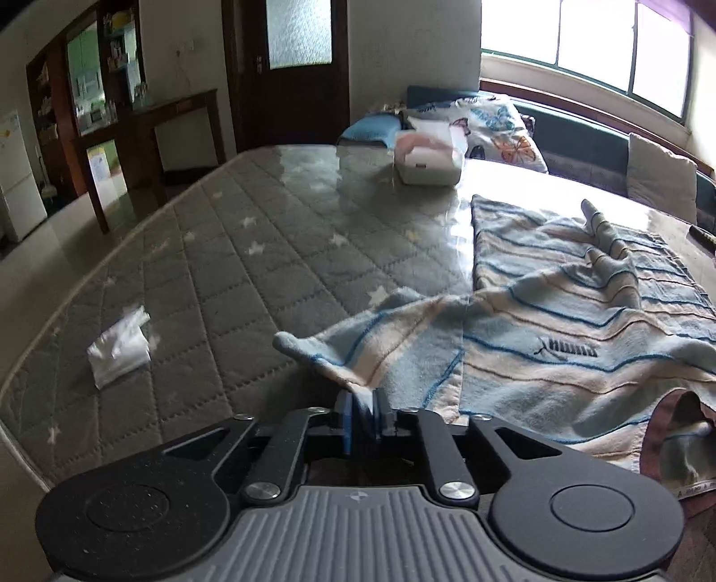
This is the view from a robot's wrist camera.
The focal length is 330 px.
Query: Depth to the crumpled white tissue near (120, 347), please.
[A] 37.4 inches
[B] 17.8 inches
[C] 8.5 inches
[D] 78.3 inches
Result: C
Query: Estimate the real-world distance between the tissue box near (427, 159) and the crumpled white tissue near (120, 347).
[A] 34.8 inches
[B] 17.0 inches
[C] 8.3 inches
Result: B
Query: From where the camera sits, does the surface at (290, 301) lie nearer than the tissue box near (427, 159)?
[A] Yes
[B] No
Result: A
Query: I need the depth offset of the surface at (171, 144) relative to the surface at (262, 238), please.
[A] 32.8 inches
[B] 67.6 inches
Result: B
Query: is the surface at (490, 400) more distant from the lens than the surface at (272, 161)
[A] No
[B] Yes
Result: A
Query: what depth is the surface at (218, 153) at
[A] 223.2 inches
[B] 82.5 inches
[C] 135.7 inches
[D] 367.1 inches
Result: B
